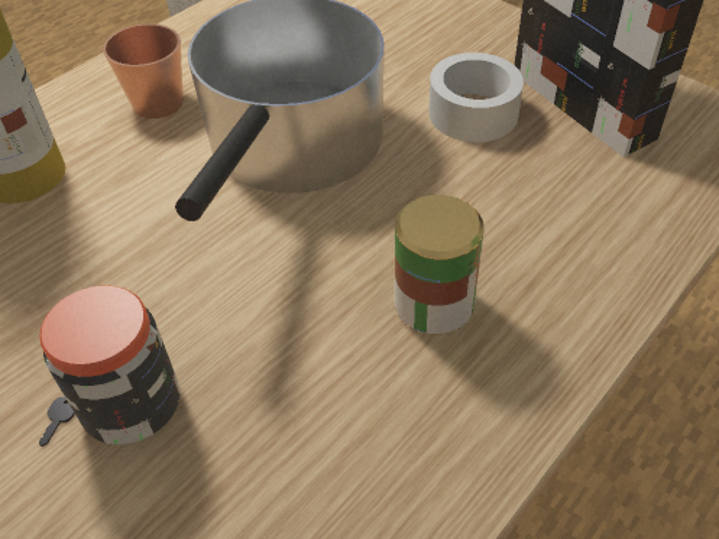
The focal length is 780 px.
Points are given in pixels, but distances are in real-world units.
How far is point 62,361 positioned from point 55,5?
212.1 cm

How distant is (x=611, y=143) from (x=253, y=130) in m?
0.403

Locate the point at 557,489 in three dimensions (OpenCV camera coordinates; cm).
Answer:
(33.8, 37.4, 131.0)

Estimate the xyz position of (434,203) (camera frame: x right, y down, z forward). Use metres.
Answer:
(0.064, -0.056, 0.658)

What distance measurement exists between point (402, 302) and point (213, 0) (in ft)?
2.014

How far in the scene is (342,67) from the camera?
0.920 m

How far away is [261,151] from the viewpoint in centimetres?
79.1

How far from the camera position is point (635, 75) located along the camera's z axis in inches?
30.96

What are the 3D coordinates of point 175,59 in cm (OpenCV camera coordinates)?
(-20.2, -23.2, 87.8)

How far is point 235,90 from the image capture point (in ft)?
3.024

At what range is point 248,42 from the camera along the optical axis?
2.943 feet

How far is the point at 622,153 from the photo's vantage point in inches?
33.54

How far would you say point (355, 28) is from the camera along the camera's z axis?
86.7 centimetres

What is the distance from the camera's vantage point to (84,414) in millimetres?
606

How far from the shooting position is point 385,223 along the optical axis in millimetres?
798
